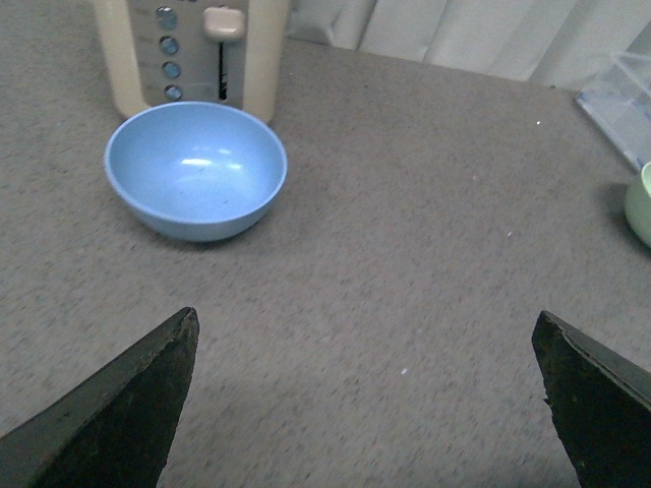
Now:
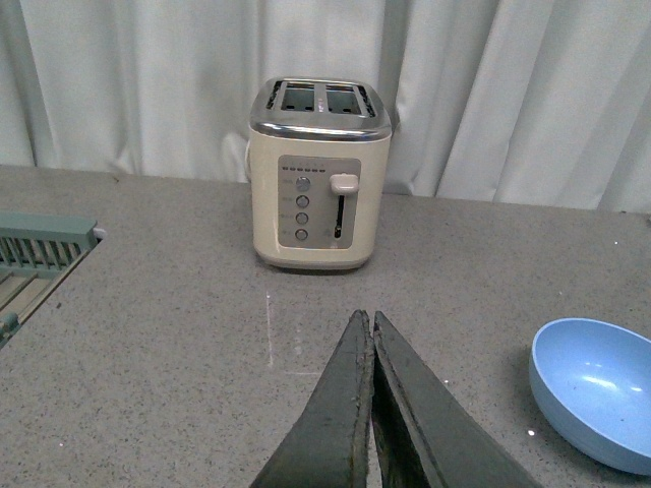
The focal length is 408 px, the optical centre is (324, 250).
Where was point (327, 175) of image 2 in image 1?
[199, 7]
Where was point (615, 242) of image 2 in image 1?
[538, 122]
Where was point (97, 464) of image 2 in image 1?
out of view
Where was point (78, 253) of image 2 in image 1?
out of view
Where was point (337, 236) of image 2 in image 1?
[222, 97]
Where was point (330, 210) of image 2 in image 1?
[208, 61]
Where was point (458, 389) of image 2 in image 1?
[350, 287]
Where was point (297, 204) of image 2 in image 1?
[162, 49]
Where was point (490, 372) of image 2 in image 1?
[389, 268]
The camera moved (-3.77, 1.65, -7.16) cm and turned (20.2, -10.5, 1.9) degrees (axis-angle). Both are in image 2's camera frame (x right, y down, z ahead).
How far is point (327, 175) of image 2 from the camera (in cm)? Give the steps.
Match in image 1: (199, 7)
Lens distortion: small
Without the rotation = (199, 7) rotated by (-20.2, 10.5, -1.9) degrees = (284, 181)
Parallax in x = 284 - 327 = -43 px
Pixels from centre = 284 - 324 = -40 px
Depth = (focal length * move right - pixels from centre * move ahead) / parallax = (408 * (-3.77) - (-40) * (-7.16)) / (-43) = (-1538.16 - 286.4) / (-43) = -1824.56 / (-43) = 42.4 cm
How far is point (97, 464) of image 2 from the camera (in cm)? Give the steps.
Match in image 1: out of view, so can't triangulate
Estimated depth ~ 29.6 cm
